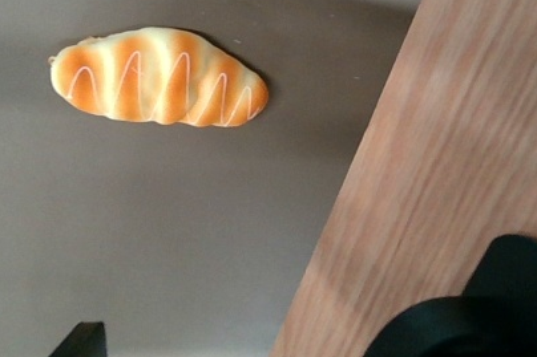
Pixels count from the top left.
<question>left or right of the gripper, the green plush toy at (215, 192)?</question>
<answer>There isn't a green plush toy in this view.</answer>
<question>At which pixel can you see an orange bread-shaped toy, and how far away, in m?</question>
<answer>(160, 77), 0.31 m</answer>
